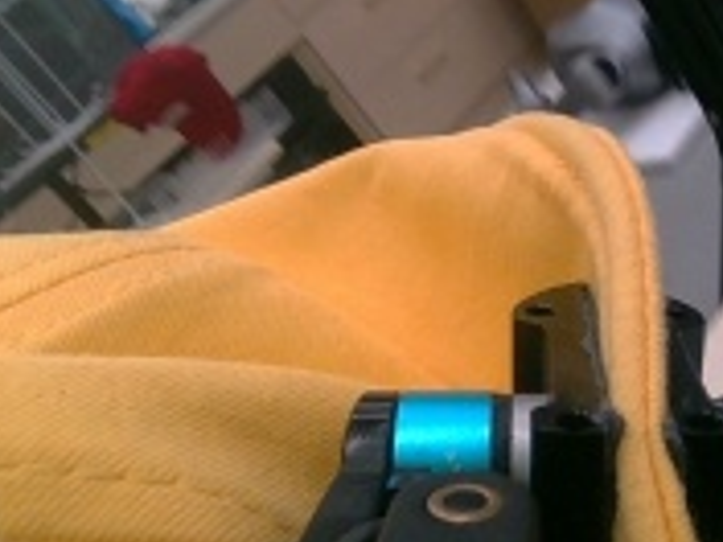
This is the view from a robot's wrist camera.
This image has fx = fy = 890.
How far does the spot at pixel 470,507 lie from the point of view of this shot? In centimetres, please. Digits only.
7
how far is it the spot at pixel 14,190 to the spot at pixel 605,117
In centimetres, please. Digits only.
139
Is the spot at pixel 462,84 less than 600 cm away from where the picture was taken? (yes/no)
yes
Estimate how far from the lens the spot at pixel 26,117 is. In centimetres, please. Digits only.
161
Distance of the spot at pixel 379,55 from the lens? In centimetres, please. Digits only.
275
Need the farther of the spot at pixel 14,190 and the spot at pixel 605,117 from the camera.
spot at pixel 605,117
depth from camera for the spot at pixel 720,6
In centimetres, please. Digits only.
113
